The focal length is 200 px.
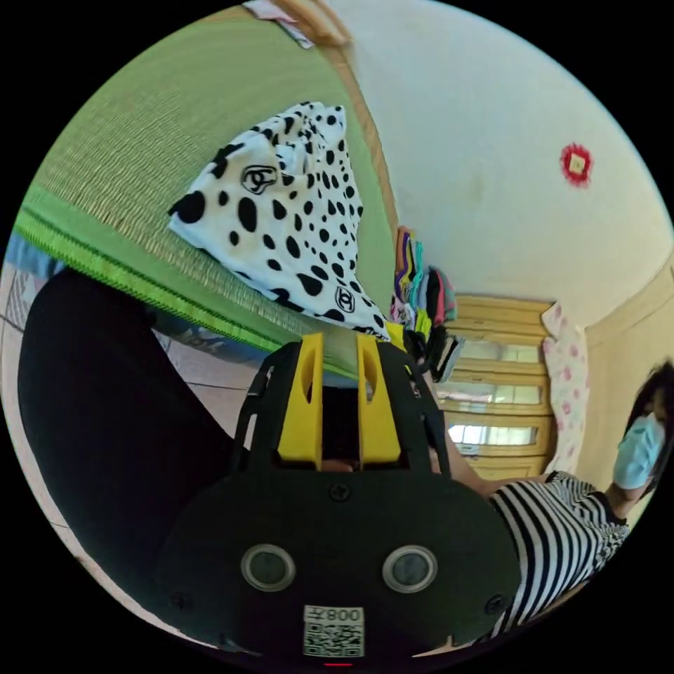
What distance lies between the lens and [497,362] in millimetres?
2154

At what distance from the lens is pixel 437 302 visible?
2.01m

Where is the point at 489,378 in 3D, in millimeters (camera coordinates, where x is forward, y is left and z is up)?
(2145, -2010, -465)

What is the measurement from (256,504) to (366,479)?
1.32 inches

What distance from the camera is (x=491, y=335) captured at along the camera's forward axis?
2.23 meters

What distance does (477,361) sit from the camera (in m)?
2.27

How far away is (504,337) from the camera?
2156 mm

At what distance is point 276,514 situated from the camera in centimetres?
4.1

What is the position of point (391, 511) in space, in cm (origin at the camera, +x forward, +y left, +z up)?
(4.2, -1.5, -4.7)

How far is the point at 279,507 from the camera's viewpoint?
43mm

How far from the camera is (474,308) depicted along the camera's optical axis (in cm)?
240.7

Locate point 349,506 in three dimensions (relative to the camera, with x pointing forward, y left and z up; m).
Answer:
(0.044, -0.003, -0.045)

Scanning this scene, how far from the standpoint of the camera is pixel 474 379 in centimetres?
222.9
